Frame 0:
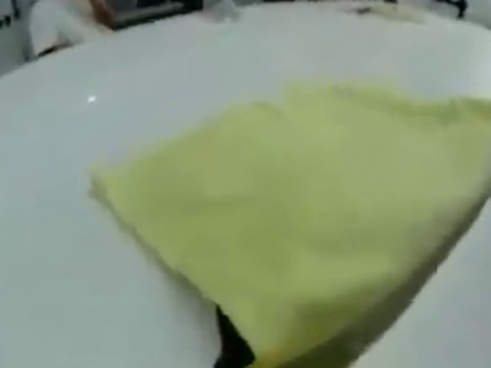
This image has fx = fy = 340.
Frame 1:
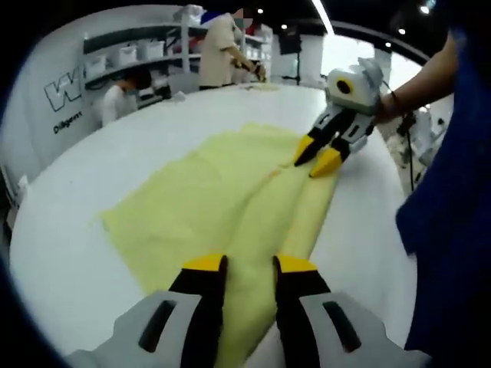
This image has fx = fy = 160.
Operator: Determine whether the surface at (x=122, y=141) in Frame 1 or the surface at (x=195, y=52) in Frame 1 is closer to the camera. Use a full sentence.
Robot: Measured from the camera, the closer of the surface at (x=122, y=141) in Frame 1 and the surface at (x=195, y=52) in Frame 1 is the surface at (x=122, y=141) in Frame 1.
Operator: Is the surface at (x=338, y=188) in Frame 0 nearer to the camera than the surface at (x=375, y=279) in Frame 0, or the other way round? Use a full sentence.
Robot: The surface at (x=375, y=279) in Frame 0 and the surface at (x=338, y=188) in Frame 0 differ in depth, and the closer of them is the surface at (x=375, y=279) in Frame 0.
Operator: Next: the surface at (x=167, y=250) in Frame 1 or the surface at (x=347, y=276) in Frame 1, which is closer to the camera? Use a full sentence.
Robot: Looking at the surface at (x=167, y=250) in Frame 1 and the surface at (x=347, y=276) in Frame 1, the camera sits closer to the surface at (x=347, y=276) in Frame 1.
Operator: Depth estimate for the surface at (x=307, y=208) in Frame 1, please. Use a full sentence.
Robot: The surface at (x=307, y=208) in Frame 1 has a depth from the camera of 16.5 centimetres.
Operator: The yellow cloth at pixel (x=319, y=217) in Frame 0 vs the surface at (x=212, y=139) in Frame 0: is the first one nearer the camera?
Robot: Yep.
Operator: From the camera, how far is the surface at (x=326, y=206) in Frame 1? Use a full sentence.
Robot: Measured from the camera, the surface at (x=326, y=206) in Frame 1 is 17.0 centimetres away.
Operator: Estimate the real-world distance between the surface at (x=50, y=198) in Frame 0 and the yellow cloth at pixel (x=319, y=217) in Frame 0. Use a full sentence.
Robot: The segment joining the surface at (x=50, y=198) in Frame 0 and the yellow cloth at pixel (x=319, y=217) in Frame 0 has a length of 20.9 centimetres.
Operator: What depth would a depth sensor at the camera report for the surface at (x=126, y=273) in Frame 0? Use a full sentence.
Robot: In camera coordinates, the surface at (x=126, y=273) in Frame 0 has a depth of 18.0 centimetres.
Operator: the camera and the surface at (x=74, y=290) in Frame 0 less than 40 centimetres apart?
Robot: Yep.
